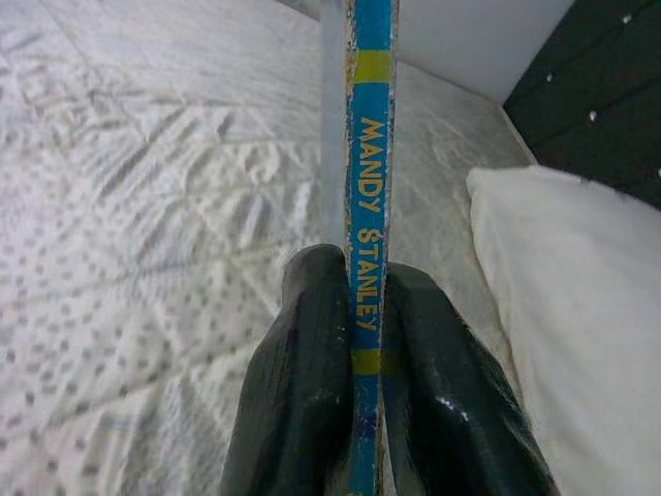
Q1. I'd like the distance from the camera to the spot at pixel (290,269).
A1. approximately 89 millimeters

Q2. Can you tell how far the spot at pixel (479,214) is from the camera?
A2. approximately 672 millimeters

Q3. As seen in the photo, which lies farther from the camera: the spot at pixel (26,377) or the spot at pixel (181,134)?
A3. the spot at pixel (181,134)

